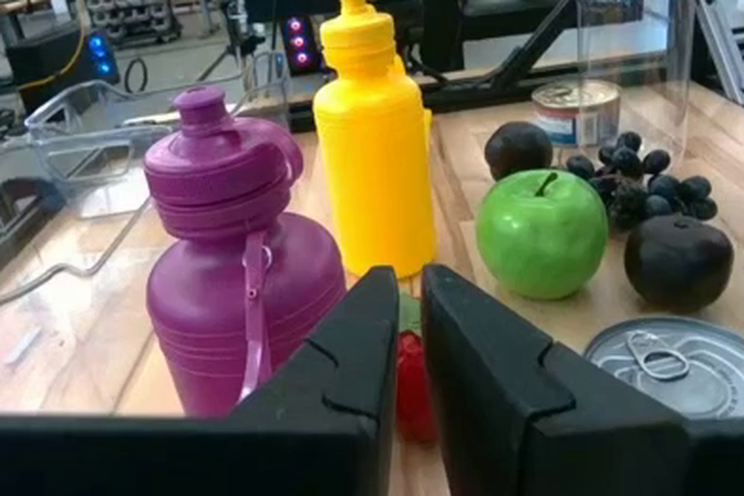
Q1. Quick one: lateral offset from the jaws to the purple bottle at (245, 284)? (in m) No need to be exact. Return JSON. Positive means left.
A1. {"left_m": 0.05}

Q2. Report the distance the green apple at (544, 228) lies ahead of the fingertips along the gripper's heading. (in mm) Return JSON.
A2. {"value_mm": 232}

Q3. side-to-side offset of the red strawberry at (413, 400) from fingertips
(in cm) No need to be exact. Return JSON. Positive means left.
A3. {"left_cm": -2}

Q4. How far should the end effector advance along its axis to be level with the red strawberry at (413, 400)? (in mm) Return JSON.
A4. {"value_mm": 137}

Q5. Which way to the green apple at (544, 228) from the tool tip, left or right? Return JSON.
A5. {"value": "right"}

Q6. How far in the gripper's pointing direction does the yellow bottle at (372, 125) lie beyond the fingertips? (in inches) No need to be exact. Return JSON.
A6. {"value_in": 11}

